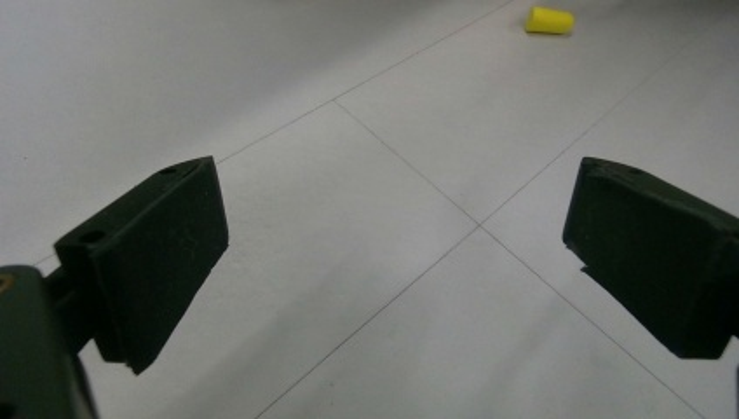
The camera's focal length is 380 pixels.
depth to the spot at (180, 171) - 3.1 inches
distance camera to the spot at (584, 364) - 4.7 inches
farther object (the spot at (490, 81) | the spot at (124, 357)) - The spot at (490, 81)
the spot at (605, 390) depth estimate - 4.5 inches
estimated depth of the spot at (438, 264) - 5.4 inches
